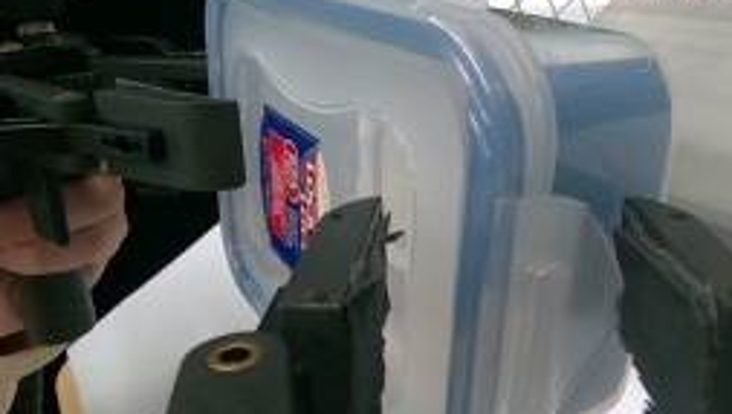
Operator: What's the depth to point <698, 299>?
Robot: 6.9 cm
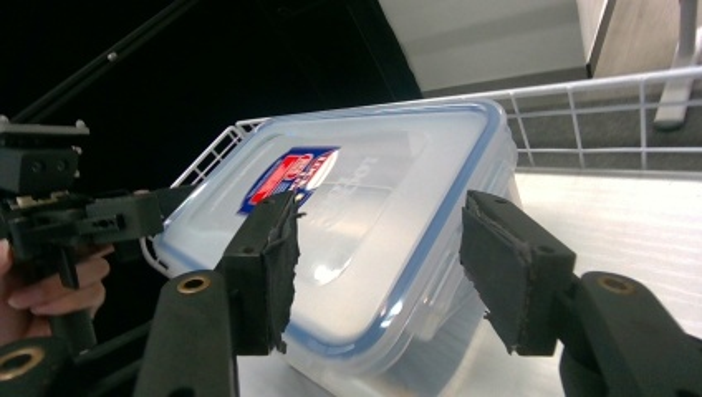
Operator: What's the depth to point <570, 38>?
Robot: 137.4 cm
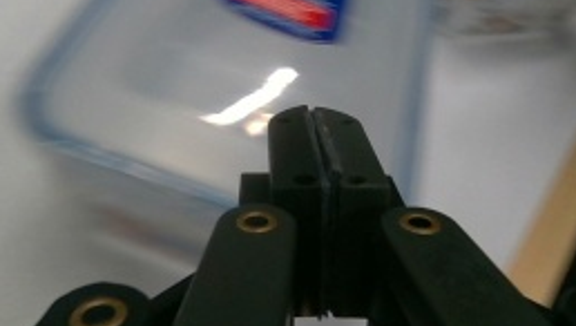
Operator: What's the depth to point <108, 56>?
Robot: 14.9 cm
